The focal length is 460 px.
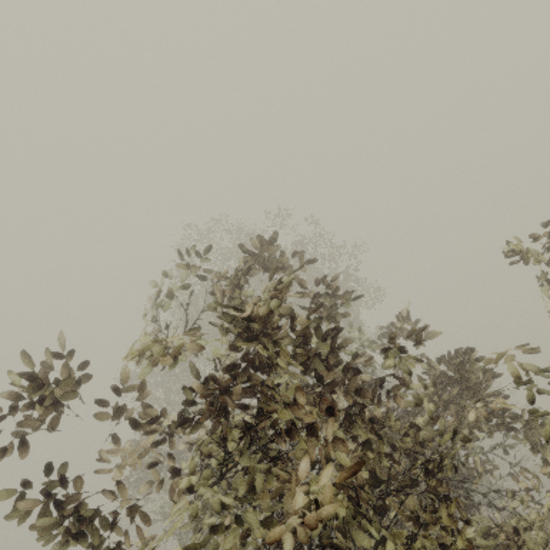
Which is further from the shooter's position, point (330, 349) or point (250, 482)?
point (330, 349)

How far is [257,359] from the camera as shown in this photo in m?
3.47

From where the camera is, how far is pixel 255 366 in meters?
3.45

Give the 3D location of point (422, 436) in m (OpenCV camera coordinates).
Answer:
(1.50, 1.68, 4.59)

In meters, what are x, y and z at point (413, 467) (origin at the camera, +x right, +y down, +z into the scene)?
(1.13, 1.60, 3.68)

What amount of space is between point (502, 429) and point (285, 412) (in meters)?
4.39

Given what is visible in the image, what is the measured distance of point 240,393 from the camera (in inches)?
131

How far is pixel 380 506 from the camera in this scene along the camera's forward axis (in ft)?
12.6

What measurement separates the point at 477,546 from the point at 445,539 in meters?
2.51

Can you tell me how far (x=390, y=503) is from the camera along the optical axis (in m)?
4.17

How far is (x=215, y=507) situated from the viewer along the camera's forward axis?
9.01ft

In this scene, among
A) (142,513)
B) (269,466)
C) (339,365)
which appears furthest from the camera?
(339,365)

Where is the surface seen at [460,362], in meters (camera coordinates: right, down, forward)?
(2.39, 1.17, 5.81)

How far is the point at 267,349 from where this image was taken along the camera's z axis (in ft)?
10.6

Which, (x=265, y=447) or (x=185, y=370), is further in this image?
(x=185, y=370)

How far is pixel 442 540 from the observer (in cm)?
366

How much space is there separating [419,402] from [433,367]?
8.18 feet

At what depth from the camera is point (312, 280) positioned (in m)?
19.1

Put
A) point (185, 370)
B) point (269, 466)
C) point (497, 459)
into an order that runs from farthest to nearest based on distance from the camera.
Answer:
point (497, 459) > point (185, 370) > point (269, 466)

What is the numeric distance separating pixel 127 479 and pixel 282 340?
13.2 metres

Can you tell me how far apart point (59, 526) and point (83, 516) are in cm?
24

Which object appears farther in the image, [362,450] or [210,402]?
[362,450]
